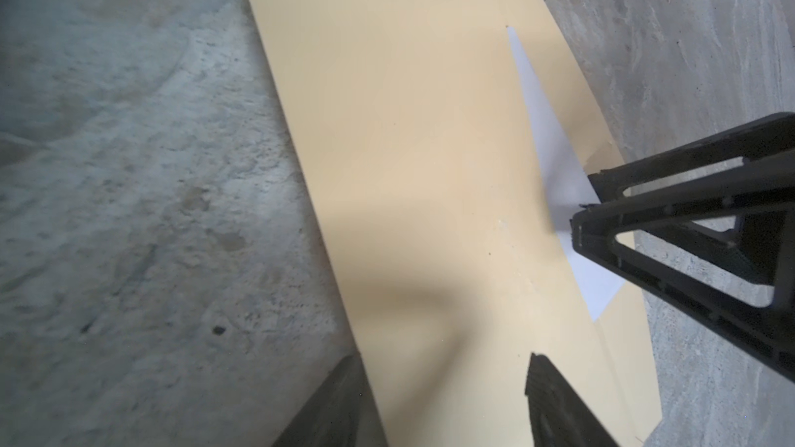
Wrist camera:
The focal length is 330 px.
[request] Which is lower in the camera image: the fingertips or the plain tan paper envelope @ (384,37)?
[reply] the fingertips
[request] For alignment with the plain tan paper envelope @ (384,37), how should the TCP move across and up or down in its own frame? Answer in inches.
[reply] 0.8 inches left, 3.1 inches up
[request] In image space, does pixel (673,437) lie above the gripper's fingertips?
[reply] no
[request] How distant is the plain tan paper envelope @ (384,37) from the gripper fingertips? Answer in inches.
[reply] 4.2 inches
